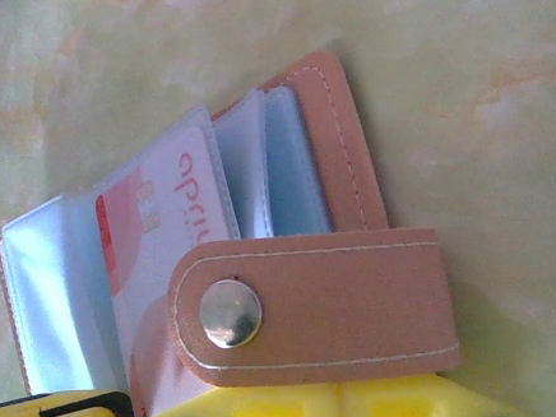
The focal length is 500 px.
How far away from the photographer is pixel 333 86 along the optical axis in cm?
9.6

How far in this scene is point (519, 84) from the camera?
0.076 meters

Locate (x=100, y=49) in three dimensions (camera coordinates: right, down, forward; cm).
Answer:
(-5.6, -5.1, 16.0)

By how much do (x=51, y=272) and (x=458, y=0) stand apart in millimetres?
131

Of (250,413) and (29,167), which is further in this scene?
(29,167)

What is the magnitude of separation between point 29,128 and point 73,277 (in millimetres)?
79

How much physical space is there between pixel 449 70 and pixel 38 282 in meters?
0.133

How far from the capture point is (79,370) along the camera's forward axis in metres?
0.146

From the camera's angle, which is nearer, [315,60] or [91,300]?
[315,60]

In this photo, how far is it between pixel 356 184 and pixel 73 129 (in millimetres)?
119

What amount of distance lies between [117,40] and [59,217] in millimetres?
55

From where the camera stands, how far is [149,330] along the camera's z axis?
0.115 metres

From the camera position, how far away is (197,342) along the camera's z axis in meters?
0.074

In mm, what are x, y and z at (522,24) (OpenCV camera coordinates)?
(39, -30, 75)

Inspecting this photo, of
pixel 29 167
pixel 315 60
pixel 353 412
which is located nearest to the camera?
pixel 353 412

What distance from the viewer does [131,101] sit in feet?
0.490

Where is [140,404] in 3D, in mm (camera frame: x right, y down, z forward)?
(-31, 44, 119)

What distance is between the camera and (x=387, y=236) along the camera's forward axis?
72 millimetres

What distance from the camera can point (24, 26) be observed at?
0.642 feet

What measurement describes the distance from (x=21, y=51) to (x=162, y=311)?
142 millimetres

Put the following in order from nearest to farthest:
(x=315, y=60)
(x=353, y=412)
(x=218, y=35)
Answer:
(x=353, y=412)
(x=315, y=60)
(x=218, y=35)

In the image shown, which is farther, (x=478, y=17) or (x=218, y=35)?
(x=218, y=35)

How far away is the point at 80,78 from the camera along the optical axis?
0.169 metres
